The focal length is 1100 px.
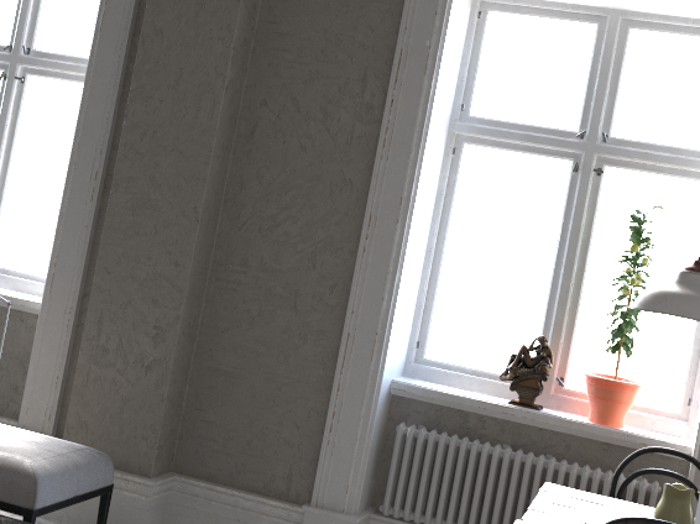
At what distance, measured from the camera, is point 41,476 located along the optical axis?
4.14 meters

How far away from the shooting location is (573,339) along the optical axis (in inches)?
197

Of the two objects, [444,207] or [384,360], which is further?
[444,207]

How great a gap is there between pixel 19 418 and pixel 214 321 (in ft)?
3.65

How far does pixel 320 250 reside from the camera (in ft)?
16.3

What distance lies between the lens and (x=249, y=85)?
16.7 ft

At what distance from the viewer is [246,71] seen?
5.08 meters

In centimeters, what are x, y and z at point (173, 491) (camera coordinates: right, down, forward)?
(-80, 105, 509)

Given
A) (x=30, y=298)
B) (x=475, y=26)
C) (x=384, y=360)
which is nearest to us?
(x=384, y=360)

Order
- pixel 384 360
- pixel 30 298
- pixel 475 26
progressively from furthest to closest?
pixel 30 298 > pixel 475 26 > pixel 384 360

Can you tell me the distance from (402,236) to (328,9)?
3.64 feet

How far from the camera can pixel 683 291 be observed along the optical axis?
3.48 m

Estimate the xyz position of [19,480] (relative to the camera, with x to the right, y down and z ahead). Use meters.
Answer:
(-1.21, 0.80, 4.12)

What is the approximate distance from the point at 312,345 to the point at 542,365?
3.38 feet

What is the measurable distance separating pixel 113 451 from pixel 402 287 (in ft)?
4.91

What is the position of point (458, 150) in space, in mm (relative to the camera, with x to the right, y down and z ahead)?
(516, -534, 5185)

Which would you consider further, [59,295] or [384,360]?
[59,295]

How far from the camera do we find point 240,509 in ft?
16.4

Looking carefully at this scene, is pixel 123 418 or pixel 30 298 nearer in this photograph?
pixel 123 418

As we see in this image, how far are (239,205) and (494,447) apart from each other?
5.23 ft

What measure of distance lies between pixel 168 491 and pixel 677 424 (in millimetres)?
2309

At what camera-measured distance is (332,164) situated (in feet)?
16.2

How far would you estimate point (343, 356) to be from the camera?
488 centimetres
